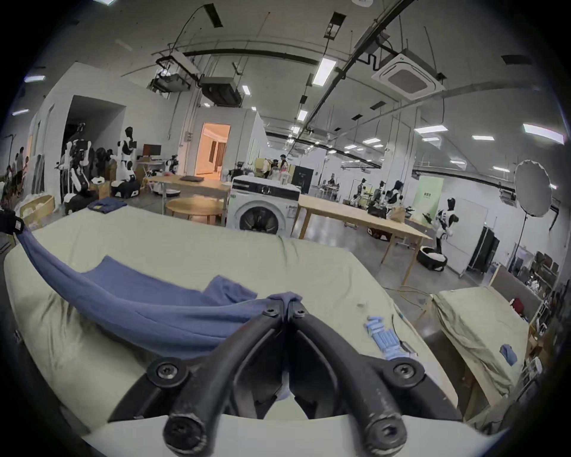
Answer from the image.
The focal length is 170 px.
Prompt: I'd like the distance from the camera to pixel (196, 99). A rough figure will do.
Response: 442 cm

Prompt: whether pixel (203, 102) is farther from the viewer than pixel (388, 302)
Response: yes

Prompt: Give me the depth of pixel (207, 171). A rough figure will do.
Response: 613 cm

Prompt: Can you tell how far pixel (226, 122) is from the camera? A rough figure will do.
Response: 517 cm

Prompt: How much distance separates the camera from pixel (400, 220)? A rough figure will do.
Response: 203 cm

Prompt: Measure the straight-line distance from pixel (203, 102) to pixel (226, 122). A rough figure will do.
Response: 144 cm

